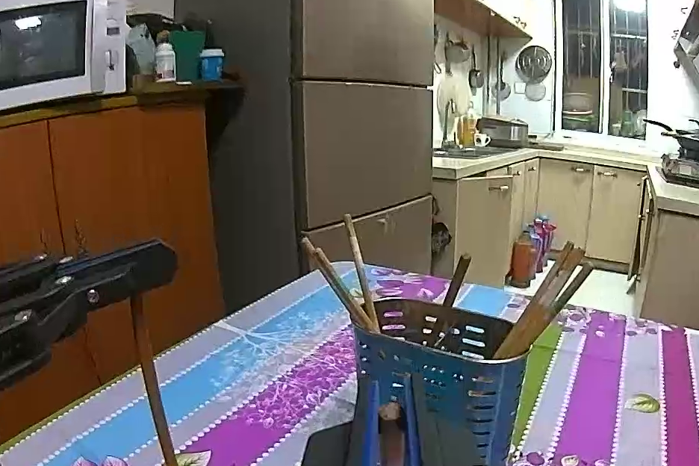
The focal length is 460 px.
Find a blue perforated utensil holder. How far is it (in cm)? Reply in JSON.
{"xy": [473, 390], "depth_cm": 33.4}
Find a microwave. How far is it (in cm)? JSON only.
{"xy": [34, 46], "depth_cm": 58.5}
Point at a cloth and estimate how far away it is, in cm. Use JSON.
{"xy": [635, 410], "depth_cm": 46.4}
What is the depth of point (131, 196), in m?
0.888
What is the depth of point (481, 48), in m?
3.117
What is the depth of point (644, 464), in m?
0.383
